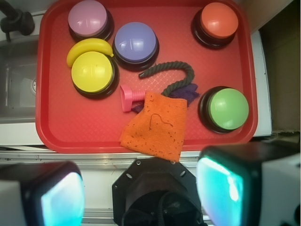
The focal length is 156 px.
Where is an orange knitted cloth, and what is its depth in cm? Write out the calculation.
Pixel: (155, 124)
Endpoints: (148, 154), (162, 95)
Size in pixels = √((162 - 148)² + (154 - 95)²) = 61 px
Physical size ≈ 9.8 cm
Distance = focal length · physical size / size in pixels = 156 · 9.8 / 61 = 25.1 cm
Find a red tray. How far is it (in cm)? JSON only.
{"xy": [52, 122], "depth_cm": 27.3}
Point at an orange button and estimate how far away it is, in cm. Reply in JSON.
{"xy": [218, 19], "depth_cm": 25.1}
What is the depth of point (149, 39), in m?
0.249
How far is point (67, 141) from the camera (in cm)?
27.3
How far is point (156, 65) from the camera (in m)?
0.274
